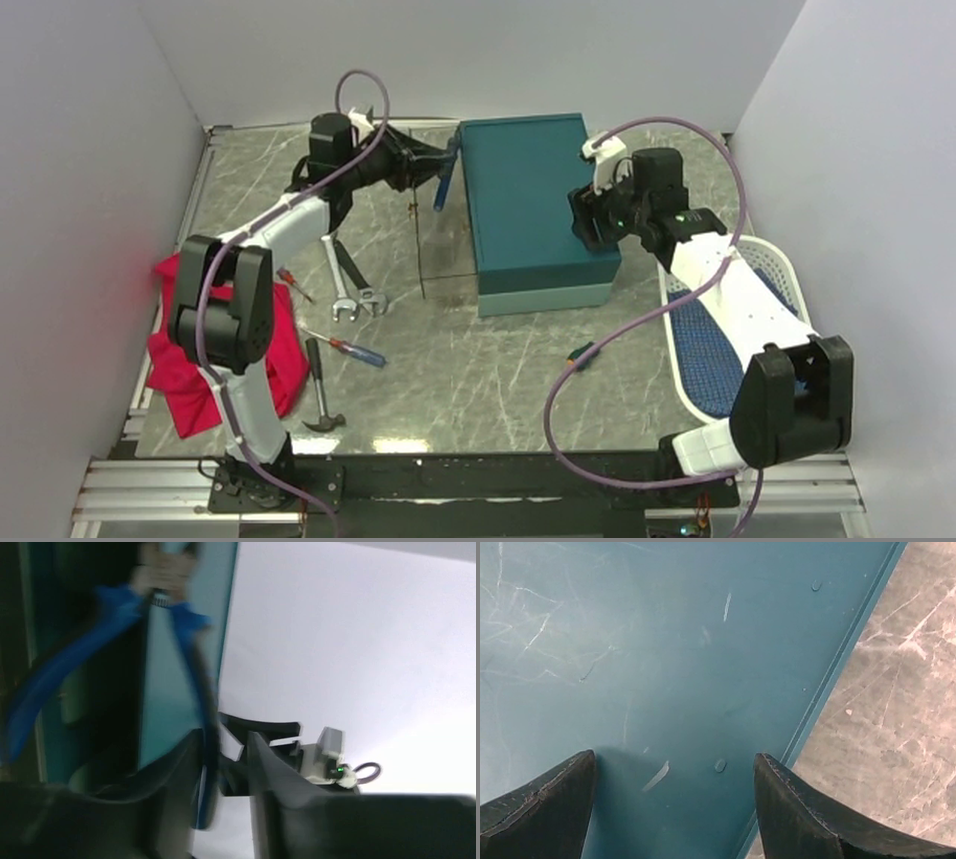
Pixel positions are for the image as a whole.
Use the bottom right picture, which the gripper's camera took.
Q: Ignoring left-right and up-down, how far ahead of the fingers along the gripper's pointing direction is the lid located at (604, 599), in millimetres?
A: 52 millimetres.
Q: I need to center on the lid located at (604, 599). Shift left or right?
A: Left.
